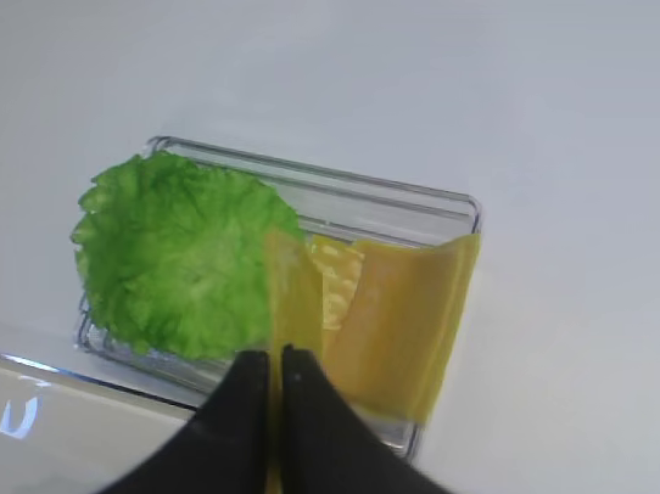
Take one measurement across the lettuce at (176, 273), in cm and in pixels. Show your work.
Real size ≈ 11.2 cm
Edge pixels: (157, 349), (204, 167)
Size in pixels = sqrt((204 - 157)^2 + (349 - 167)^2) = 188 px
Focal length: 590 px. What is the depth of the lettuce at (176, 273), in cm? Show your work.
Depth = focal length * real size / size in pixels = 590 * 11.2 / 188 = 35.1 cm
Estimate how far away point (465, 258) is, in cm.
26.4
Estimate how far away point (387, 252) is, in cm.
32.3
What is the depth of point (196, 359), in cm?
34.6
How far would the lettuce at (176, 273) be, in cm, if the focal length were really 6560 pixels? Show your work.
Depth = focal length * real size / size in pixels = 6560 * 11.2 / 188 = 390.8 cm
